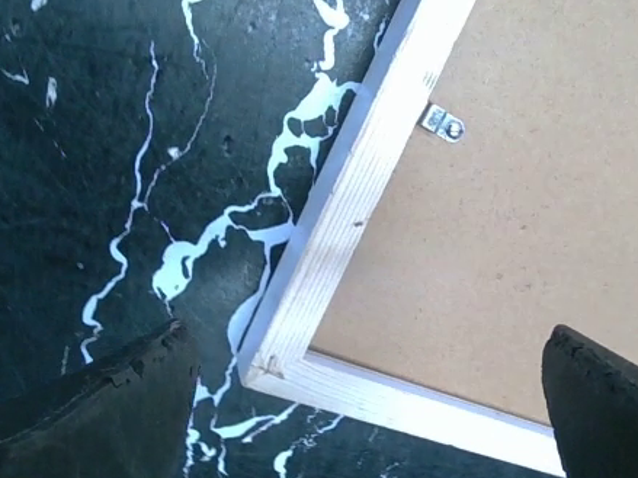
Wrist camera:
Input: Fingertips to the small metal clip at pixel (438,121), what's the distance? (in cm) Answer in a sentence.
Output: I estimate 8.7 cm.
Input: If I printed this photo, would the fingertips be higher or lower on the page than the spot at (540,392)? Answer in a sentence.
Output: In the photo, the fingertips appear higher than the spot at (540,392).
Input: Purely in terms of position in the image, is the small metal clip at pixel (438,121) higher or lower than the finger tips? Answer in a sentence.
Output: In the image, the small metal clip at pixel (438,121) appears higher than the finger tips.
